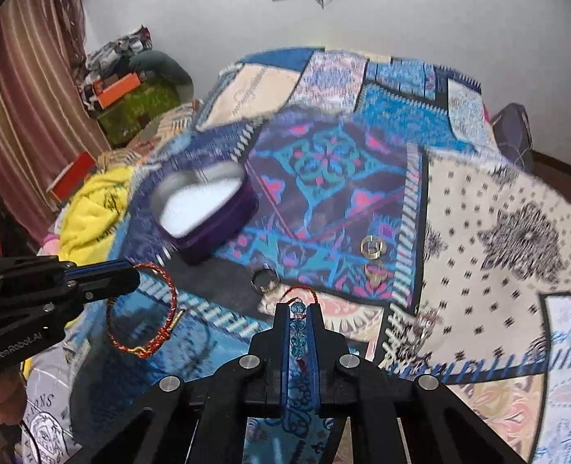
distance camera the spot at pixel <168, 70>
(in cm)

128.2

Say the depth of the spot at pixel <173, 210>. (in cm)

22.4

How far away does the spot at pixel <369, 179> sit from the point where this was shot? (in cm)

23.2

